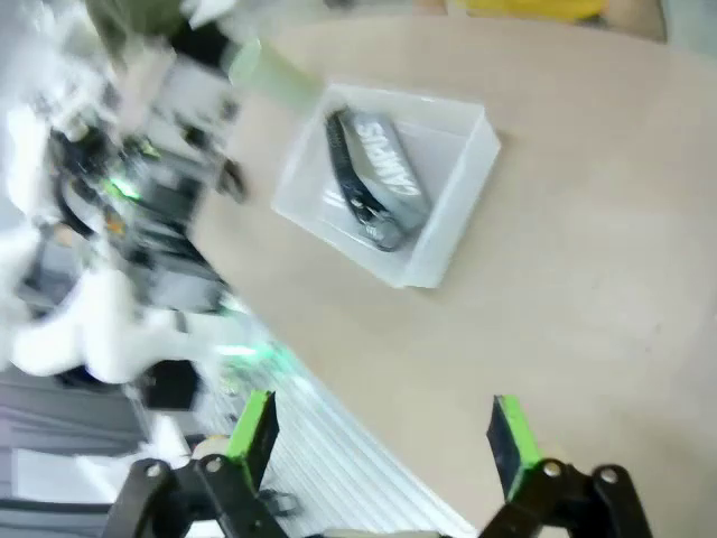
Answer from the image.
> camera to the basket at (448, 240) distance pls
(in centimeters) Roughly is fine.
44 cm
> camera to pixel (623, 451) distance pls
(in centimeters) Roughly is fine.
29 cm
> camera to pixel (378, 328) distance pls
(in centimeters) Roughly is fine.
52 cm
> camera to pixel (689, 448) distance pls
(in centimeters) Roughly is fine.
25 cm
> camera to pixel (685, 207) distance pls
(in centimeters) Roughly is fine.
29 cm
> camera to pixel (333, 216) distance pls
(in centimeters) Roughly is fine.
61 cm
